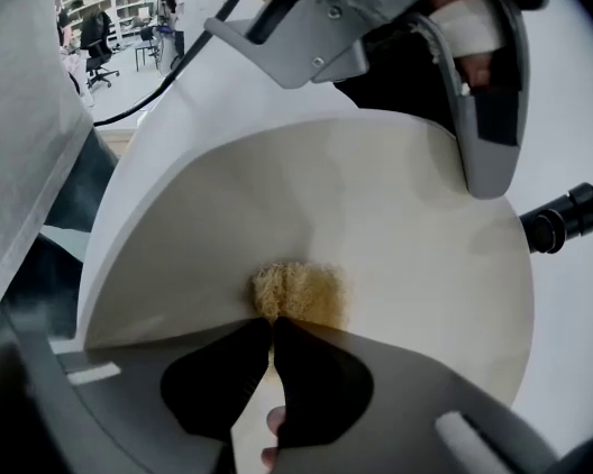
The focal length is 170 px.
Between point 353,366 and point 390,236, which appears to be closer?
point 353,366

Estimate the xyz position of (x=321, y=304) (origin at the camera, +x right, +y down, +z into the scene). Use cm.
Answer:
(2.0, 5.2, 12.5)

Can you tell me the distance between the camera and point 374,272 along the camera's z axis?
0.379 ft

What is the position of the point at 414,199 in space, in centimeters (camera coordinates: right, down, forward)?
(8.1, -2.5, 10.5)

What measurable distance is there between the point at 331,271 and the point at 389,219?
0.179 feet

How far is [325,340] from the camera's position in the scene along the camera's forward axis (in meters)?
0.073

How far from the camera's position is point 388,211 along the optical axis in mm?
109

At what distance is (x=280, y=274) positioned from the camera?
0.383ft

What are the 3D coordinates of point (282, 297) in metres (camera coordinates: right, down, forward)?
(-0.009, 0.043, 0.116)

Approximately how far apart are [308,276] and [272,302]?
0.103ft

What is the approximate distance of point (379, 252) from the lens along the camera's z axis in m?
0.114

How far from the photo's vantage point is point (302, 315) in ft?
0.390

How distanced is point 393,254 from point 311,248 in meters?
0.059

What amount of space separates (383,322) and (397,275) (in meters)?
0.037

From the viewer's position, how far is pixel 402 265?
0.114m

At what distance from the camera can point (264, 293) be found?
112 mm

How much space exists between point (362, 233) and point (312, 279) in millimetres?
47

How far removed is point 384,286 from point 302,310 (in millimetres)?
62

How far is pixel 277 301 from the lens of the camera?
11.4 centimetres
